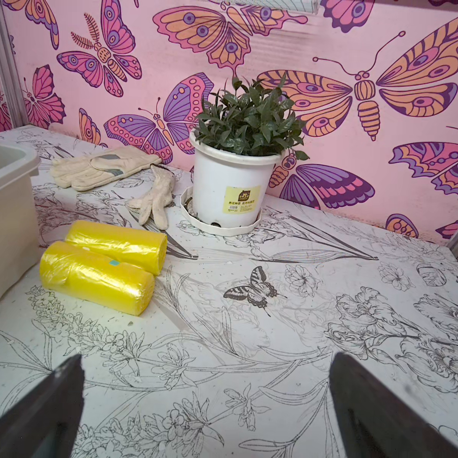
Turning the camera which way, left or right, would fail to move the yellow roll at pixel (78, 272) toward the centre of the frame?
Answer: right
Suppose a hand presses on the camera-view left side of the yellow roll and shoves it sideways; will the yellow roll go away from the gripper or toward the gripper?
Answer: toward the gripper
